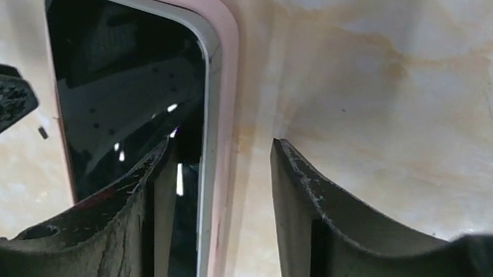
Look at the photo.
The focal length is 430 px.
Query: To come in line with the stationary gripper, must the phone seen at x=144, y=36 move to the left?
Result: No.
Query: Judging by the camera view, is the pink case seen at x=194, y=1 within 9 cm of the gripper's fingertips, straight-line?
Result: Yes.
